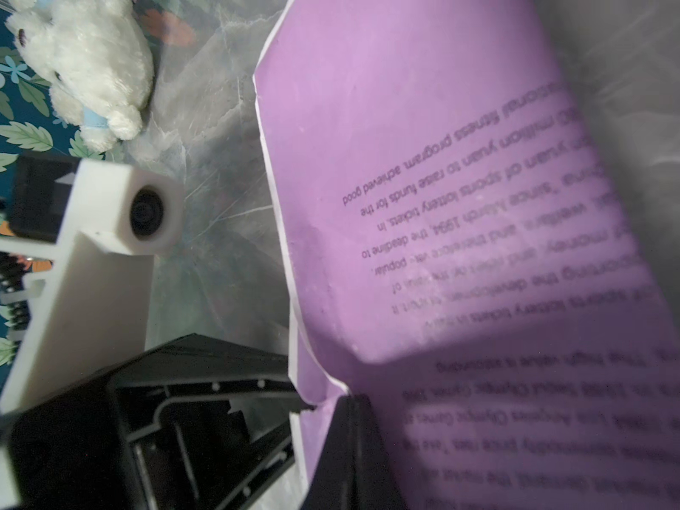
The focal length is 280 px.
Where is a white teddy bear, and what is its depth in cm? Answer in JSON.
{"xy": [82, 43], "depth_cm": 28.5}
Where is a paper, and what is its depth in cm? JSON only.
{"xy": [481, 307], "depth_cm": 7.8}
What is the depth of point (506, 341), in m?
0.07
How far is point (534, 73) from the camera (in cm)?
7.1
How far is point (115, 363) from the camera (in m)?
0.10
